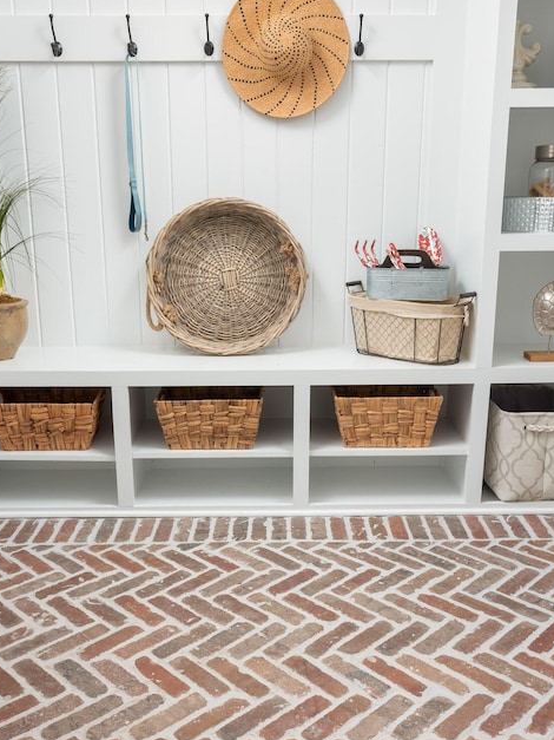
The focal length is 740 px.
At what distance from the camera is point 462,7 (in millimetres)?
2857

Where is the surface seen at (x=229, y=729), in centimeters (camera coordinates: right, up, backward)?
(-11, -83, -168)

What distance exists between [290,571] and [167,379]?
83 cm

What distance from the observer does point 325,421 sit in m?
3.17

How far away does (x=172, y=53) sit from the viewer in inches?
114

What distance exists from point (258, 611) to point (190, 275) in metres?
1.39

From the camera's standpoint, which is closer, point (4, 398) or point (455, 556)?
point (455, 556)

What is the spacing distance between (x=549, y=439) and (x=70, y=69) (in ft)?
7.61

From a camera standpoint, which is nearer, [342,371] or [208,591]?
[208,591]

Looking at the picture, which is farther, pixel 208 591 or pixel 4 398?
pixel 4 398

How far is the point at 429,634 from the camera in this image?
6.69 feet

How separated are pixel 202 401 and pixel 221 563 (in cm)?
61

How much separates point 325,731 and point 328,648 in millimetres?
314

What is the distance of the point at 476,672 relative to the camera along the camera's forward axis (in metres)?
1.88

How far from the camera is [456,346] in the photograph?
2.74 metres

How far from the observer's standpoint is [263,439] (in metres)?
2.96

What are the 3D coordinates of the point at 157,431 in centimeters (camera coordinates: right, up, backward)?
(-49, -25, -305)

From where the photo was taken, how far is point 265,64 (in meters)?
2.87

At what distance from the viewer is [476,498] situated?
9.21 ft

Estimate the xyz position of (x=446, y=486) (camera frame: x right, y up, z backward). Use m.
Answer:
(0.69, -0.48, -2.98)

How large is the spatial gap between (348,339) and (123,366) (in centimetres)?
97
